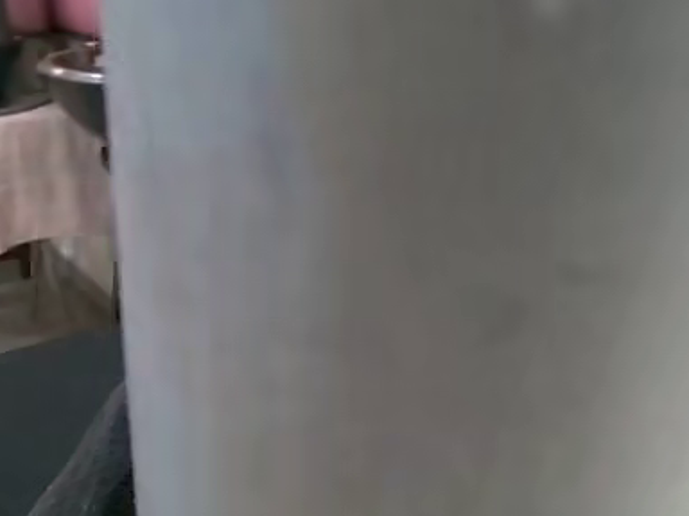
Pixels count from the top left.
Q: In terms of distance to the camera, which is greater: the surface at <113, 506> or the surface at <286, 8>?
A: surface at <113, 506>
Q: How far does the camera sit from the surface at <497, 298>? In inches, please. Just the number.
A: 1.8
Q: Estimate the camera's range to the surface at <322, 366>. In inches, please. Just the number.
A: 1.9
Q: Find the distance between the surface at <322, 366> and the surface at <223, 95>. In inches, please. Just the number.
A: 0.7
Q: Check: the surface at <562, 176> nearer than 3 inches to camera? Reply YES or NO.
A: YES
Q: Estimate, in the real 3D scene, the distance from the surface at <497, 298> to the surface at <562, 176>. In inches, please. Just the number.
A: 0.3
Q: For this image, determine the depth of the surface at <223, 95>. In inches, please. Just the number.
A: 1.7
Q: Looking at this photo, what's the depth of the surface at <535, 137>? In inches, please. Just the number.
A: 1.7
